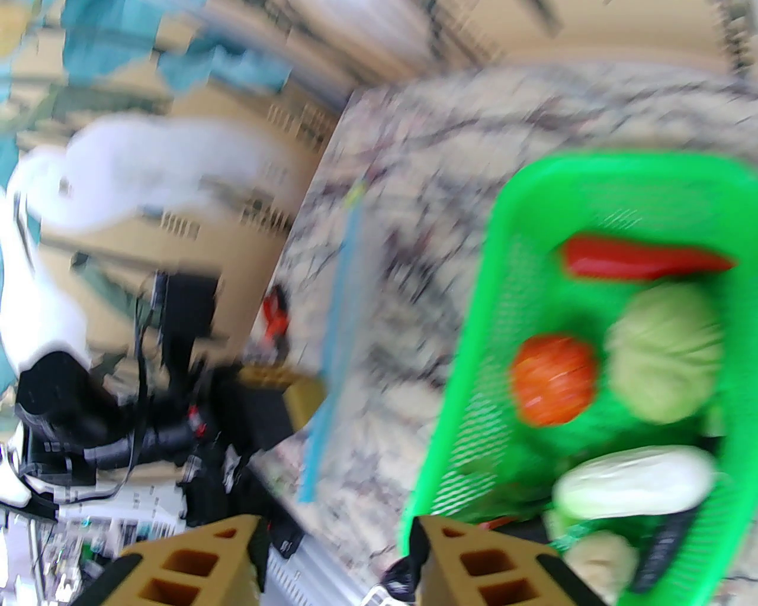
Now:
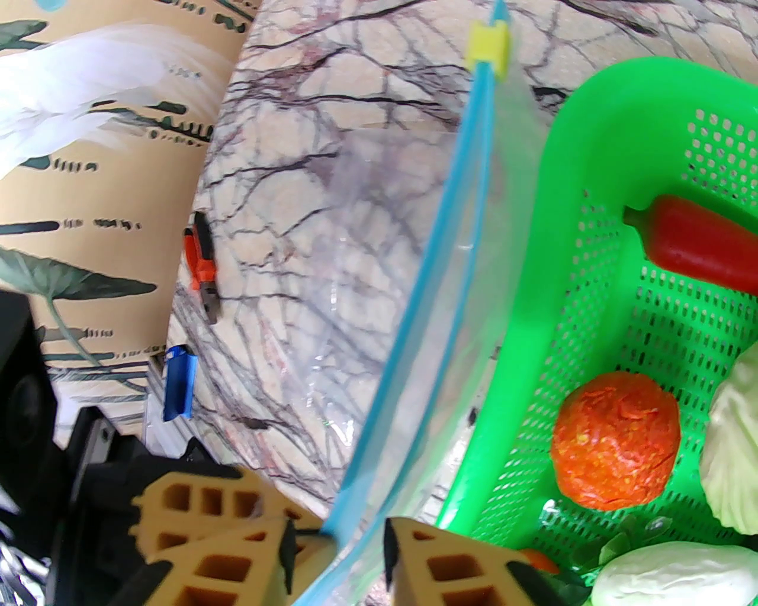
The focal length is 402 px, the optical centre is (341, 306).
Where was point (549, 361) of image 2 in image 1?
[501, 316]
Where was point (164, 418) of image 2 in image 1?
hidden
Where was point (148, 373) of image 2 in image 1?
hidden
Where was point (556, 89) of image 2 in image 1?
hidden
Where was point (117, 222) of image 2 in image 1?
hidden
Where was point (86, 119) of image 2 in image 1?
[196, 187]
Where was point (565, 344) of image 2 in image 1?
[513, 312]
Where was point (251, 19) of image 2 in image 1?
[328, 130]
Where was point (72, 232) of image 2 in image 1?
hidden
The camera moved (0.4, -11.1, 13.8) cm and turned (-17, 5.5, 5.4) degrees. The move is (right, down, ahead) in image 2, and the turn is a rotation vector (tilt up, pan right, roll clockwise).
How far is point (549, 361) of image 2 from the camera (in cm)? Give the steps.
In image 1: (501, 316)
Lens distortion: too large to triangulate
Depth by eye ~ 14.9 cm
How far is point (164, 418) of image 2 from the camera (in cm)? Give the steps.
In image 1: hidden, so can't triangulate
Depth by eye ~ 52.1 cm
